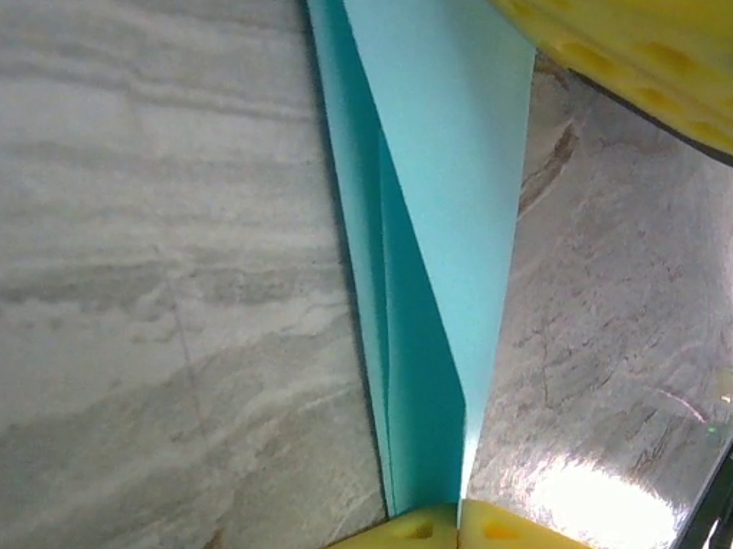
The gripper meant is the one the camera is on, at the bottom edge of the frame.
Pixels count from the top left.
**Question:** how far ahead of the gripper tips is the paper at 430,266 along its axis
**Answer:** ~0.6 cm

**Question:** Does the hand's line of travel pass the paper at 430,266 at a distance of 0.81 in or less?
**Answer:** no

